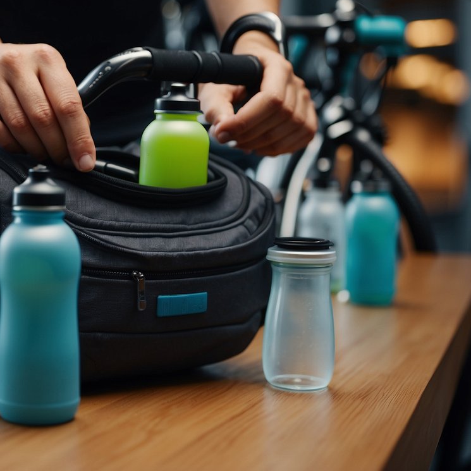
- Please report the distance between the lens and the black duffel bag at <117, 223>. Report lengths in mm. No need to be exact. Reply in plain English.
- About 1005 millimeters.
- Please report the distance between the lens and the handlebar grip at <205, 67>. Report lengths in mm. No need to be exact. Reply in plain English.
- About 1086 millimeters.
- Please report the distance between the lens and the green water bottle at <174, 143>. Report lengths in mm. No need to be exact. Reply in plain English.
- About 1042 millimeters.
